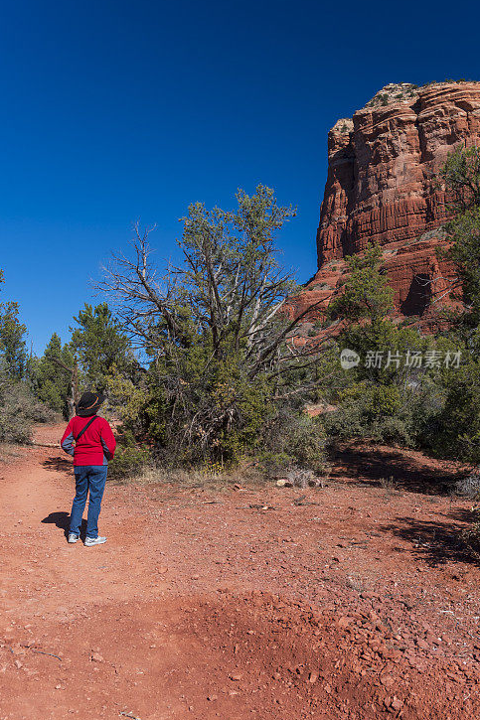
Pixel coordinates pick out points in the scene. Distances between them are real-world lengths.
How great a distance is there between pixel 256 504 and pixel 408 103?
8603 centimetres

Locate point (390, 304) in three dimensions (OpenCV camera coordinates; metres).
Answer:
(5.46, -2.03, 16.70)

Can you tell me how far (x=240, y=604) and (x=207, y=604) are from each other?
0.30 metres

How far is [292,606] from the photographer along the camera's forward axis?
4102 mm

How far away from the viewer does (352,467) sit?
549 inches

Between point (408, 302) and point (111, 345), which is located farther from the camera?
point (408, 302)

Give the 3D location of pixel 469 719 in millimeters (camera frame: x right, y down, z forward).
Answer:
(1322, 2074, 2660)

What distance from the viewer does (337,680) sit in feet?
10.1

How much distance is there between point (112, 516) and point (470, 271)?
9.22 metres

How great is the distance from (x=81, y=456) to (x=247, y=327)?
6944 mm

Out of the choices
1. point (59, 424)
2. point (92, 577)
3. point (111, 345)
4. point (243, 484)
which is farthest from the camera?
point (59, 424)

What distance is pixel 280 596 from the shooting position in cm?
431

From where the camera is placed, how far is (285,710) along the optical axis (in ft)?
9.41

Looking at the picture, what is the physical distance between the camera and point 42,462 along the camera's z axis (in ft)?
43.7

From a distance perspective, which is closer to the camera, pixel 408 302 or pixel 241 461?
pixel 241 461

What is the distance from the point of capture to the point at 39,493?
904cm

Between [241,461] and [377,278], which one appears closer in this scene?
[241,461]

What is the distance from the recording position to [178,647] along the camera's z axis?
3.50m

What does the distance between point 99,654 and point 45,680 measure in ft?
1.43

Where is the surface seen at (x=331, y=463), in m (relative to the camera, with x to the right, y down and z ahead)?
(2.84, 3.22, 14.28)

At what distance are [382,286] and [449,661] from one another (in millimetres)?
14938

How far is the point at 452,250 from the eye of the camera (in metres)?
11.0

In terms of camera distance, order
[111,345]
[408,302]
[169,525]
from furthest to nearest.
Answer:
[408,302]
[111,345]
[169,525]
